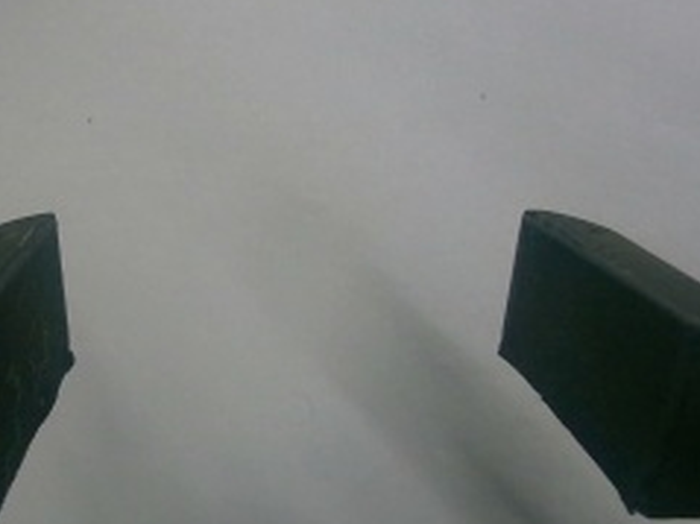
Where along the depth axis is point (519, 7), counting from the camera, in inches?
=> ~7.0 in
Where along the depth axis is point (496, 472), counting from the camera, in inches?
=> ~5.3 in
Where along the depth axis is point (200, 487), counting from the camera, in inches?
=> ~5.5 in
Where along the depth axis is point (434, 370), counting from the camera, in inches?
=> ~5.6 in
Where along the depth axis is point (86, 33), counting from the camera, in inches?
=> ~7.8 in
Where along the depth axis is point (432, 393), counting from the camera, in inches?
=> ~5.6 in
